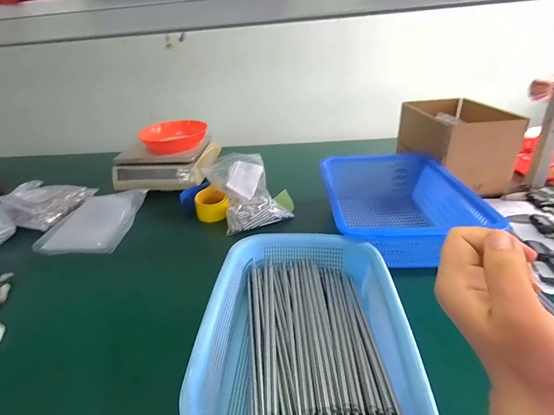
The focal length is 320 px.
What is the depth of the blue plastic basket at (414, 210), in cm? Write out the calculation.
Edge pixels: (337, 230), (506, 219)
Physical size ≈ 35.9 cm
Size in pixels = √((506 - 337)² + (230 - 219)²) = 169 px
Depth = focal length · physical size / size in pixels = 320 · 35.9 / 169 = 68.0 cm
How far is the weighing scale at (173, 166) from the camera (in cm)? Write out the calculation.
Edge pixels: (112, 168), (217, 158)
Physical size ≈ 34.5 cm
Size in pixels = √((217 - 112)² + (168 - 158)²) = 105 px
Depth = focal length · physical size / size in pixels = 320 · 34.5 / 105 = 105.1 cm
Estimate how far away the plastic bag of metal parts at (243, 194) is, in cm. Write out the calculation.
Edge pixels: (232, 153), (258, 227)
Physical size ≈ 20.7 cm
Size in pixels = √((258 - 232)² + (227 - 153)²) = 78 px
Depth = focal length · physical size / size in pixels = 320 · 20.7 / 78 = 84.9 cm
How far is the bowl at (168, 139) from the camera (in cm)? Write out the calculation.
Edge pixels: (139, 140), (208, 126)
Physical size ≈ 22.3 cm
Size in pixels = √((208 - 139)² + (140 - 126)²) = 70 px
Depth = focal length · physical size / size in pixels = 320 · 22.3 / 70 = 101.9 cm
